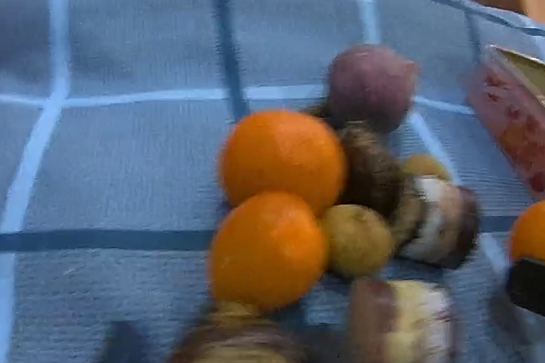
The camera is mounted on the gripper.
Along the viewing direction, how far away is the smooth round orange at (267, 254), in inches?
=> 4.6 in.
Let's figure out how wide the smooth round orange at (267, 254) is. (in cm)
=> 3.6 cm.
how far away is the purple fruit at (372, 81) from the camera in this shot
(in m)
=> 0.171 m.
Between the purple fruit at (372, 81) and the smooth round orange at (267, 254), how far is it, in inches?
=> 4.4 in.
